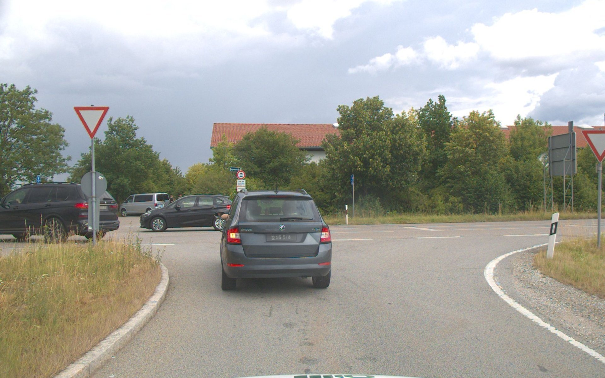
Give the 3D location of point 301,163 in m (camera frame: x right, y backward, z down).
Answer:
(-0.56, -44.22, -1.88)

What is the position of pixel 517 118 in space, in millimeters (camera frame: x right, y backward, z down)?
(18849, -45695, -5766)

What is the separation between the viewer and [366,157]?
113ft

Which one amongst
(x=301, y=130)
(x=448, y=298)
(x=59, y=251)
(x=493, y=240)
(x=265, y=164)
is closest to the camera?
(x=448, y=298)

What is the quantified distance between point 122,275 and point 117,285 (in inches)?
12.9

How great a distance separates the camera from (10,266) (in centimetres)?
814

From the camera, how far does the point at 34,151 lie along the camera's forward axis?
3231 centimetres

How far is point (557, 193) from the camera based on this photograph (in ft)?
123

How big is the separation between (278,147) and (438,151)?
1348 cm

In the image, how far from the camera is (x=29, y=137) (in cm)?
3168

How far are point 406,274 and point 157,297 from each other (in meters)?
4.54

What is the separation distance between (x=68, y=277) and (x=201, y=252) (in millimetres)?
6156

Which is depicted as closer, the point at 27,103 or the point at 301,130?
the point at 27,103

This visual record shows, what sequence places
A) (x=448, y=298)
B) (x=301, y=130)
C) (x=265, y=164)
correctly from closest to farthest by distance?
(x=448, y=298)
(x=265, y=164)
(x=301, y=130)

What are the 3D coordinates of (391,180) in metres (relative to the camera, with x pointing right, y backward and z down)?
(5.98, -36.10, -0.39)

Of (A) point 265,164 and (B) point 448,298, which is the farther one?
(A) point 265,164

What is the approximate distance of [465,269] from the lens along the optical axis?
965 cm

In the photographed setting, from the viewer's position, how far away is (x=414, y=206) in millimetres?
38669

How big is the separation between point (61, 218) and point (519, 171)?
32.3 metres

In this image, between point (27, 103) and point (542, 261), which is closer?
point (542, 261)

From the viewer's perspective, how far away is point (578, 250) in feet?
36.3

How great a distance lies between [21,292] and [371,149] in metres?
29.8

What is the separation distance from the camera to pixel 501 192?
35.8 m
